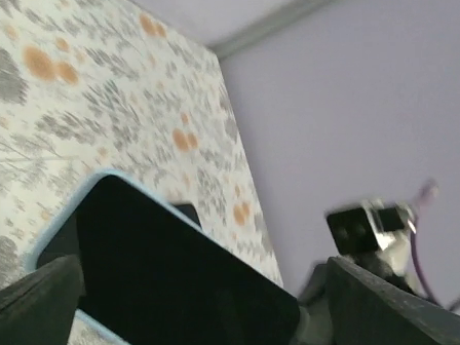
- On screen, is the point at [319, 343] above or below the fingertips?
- Below
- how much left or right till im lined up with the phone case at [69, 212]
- Left by 6.8 cm
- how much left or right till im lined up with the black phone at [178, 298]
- Left by 1.4 cm
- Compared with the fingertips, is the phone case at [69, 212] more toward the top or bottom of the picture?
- Top
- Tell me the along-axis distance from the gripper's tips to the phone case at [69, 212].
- 6.2 cm
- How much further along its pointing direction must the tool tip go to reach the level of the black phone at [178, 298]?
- 3.1 cm
